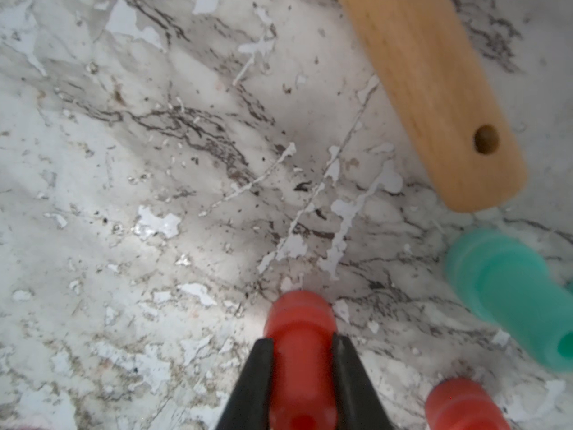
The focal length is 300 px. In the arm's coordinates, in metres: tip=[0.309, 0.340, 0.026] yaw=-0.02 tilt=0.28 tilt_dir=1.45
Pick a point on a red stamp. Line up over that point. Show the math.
Red stamp: pixel (299, 390)
Spot straight below the gripper: (296, 358)
Offset right in the image ≈ 0.000 m
Offset up in the image ≈ 0.007 m, ignoring height (the point only appears below the landing spot because of the viewpoint)
Image right, in the arm's axes = (cos(yaw), sin(yaw)) = (cos(-0.02), sin(-0.02)) = (1.000, -0.020)
Image up, in the arm's axes = (-sin(yaw), cos(yaw)) = (0.020, 1.000)
Move = offset right * image right + offset up * image up = 0.000 * (1.000, -0.020) + 0.007 * (0.020, 1.000) = (0.000, 0.007) m
New position = tip + move = (0.309, 0.340) + (0.000, 0.007) = (0.309, 0.347) m
Distance to move = sqrt(0.000^2 + 0.007^2) = 0.007 m
Already lined up (within 0.02 m)? 0.007 < 0.02, so yes
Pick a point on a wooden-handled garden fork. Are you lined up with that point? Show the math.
Wooden-handled garden fork: pixel (422, 56)
Spot straight below the gripper: (296, 358)
Offset right in the image ≈ 0.028 m
Offset up in the image ≈ 0.082 m
Image right, in the arm's axes = (cos(yaw), sin(yaw)) = (cos(-0.02), sin(-0.02)) = (1.000, -0.020)
Image up, in the arm's axes = (-sin(yaw), cos(yaw)) = (0.020, 1.000)
Move = offset right * image right + offset up * image up = 0.028 * (1.000, -0.020) + 0.082 * (0.020, 1.000) = (0.030, 0.081) m
New position = tip + move = (0.309, 0.340) + (0.030, 0.081) = (0.339, 0.421) m
Distance to move = sqrt(0.030^2 + 0.081^2) = 0.086 m
Lined up (within 0.02 m)? 0.086 >= 0.02, so no
